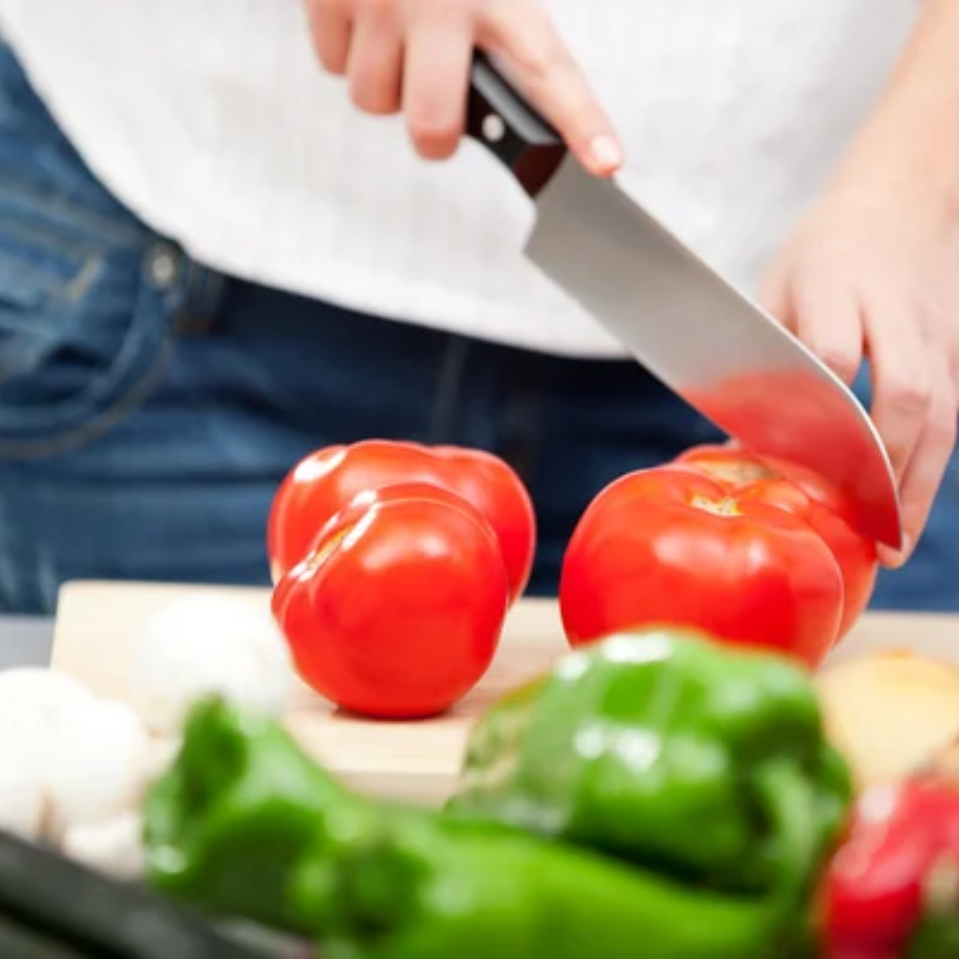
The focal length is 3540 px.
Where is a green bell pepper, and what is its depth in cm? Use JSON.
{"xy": [667, 766], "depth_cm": 76.9}
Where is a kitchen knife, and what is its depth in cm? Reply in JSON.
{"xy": [686, 315], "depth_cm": 113.0}
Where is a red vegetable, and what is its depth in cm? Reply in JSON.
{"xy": [698, 567], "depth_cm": 108.8}
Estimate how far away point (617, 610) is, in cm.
109.8
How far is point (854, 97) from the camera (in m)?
1.320
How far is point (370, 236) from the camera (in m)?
1.278
